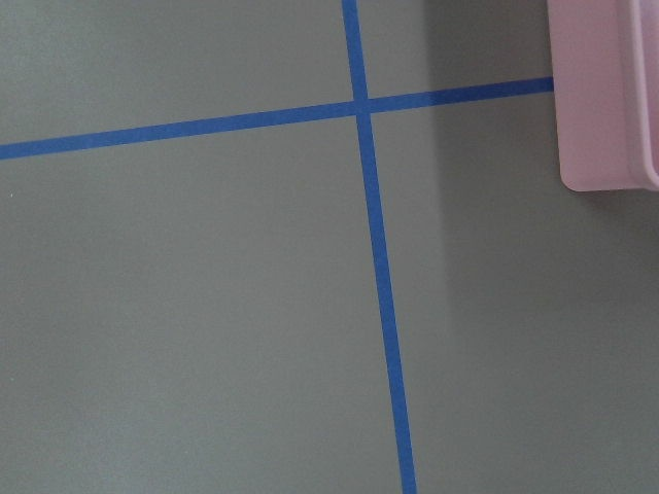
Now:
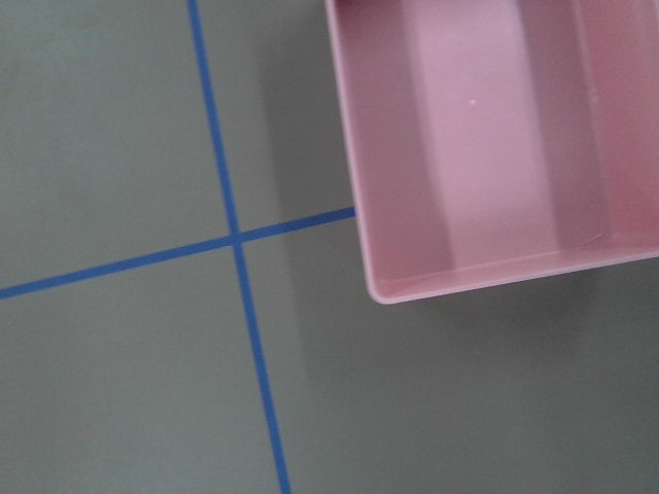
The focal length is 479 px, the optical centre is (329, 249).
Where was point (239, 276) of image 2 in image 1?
[362, 160]
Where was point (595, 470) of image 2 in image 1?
out of view
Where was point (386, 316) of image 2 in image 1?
[561, 234]
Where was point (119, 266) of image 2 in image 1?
[188, 128]
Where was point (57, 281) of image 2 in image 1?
[90, 142]
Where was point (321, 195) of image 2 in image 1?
[490, 57]
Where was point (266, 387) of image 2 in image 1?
[385, 318]
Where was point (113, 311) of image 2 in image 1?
[173, 193]
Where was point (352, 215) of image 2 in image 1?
[530, 91]
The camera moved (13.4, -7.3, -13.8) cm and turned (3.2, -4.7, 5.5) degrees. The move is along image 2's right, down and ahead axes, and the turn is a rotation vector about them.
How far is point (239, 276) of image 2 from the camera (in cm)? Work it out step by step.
Match in image 1: (362, 160)
Lens distortion: small
With the camera's turn undone = (362, 160) rotated by (-3.2, 4.7, -5.5) degrees = (394, 182)
Disparity in x = 394 - 239 = 155 px
Pixels from centre = 394 - 329 = 65 px
Depth = (focal length × move right - pixels from centre × move ahead) / disparity = (479 × 13.4 - 65 × (-13.8)) / 155 = (6418.6 - (-897)) / 155 = 7315.6 / 155 = 47.2 cm
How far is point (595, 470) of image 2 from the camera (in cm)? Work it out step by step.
Match in image 1: out of view, so can't triangulate
Depth ≈ 44.2 cm
